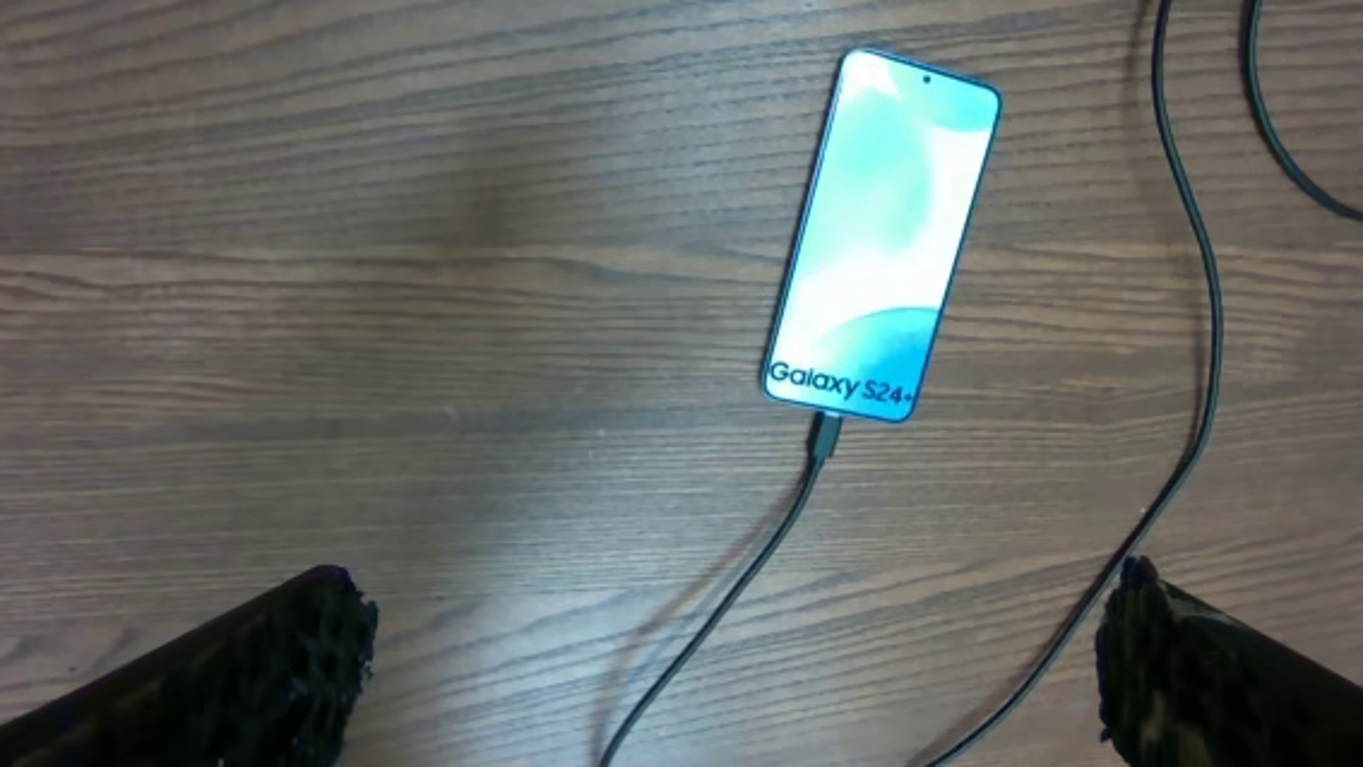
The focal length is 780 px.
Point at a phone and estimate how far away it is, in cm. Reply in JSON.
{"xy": [912, 128], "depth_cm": 34.0}
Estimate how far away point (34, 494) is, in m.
0.320
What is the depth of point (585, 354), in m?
0.346
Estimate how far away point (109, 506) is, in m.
0.326
